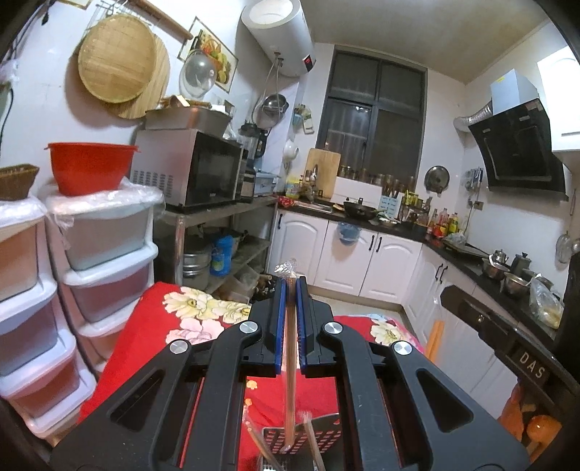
Determine whether point 452,275 or point 402,79 is closer to the camera.
A) point 452,275
B) point 402,79
A)
Which one is more distant from the lens: point 309,80 or point 106,201?
A) point 309,80
B) point 106,201
A)
Length of the straight line joining point 377,60 and point 117,160?
A) 85 cm
B) 281 cm
C) 126 cm
D) 189 cm
B)
Of point 117,160 and point 377,60, is the latter farther from the camera?
A) No
B) Yes
B)
How far back from the lens is point 366,170?
A) 137 cm
B) 86 cm
C) 219 cm
D) 54 cm
C)
What distance separates point 106,201 from point 452,275?
A) 159 cm
B) 79 cm
A)
